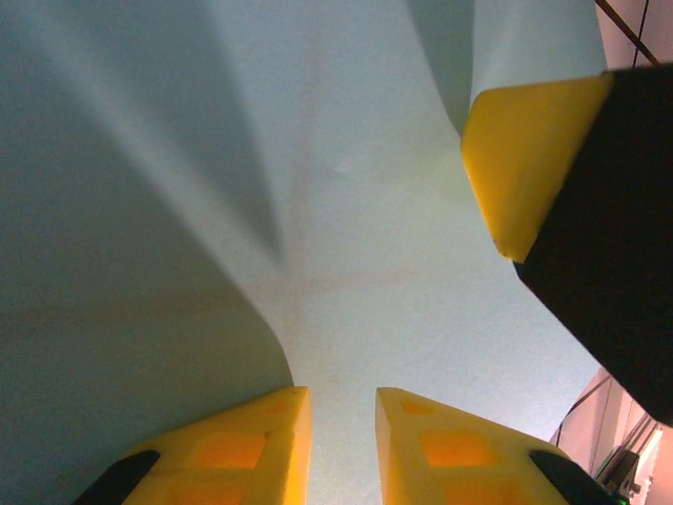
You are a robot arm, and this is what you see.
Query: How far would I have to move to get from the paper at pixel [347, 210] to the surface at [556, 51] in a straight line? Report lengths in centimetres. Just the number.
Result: 11.1
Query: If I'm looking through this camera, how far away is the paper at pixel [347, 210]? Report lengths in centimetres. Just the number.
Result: 9.3
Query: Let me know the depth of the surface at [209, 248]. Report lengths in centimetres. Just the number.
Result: 7.2
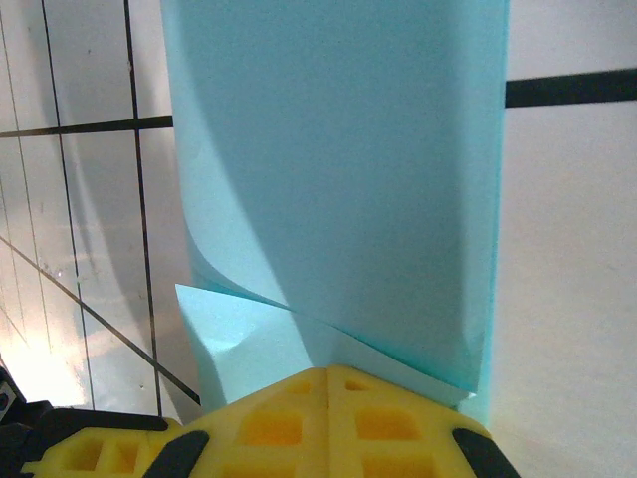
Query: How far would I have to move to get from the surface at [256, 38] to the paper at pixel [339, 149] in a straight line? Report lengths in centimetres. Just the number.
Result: 3.8
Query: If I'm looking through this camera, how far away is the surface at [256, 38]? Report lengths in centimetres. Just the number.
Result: 9.4
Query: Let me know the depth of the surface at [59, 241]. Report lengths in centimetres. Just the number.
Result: 24.8
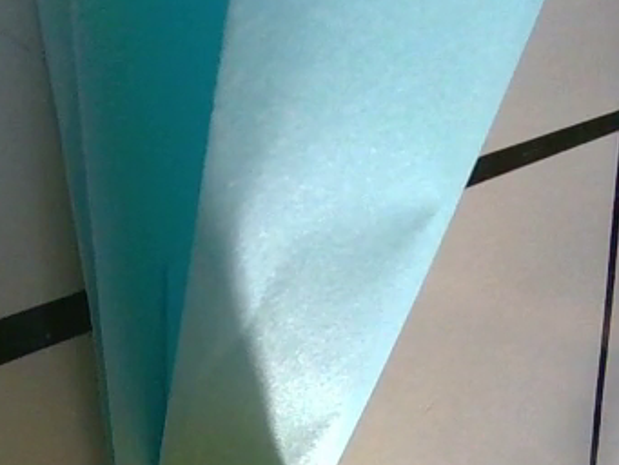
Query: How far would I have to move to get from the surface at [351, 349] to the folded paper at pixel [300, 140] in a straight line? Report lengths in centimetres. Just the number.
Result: 2.9
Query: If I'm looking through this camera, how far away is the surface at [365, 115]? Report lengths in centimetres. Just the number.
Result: 8.8
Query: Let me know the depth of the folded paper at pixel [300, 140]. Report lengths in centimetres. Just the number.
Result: 8.1
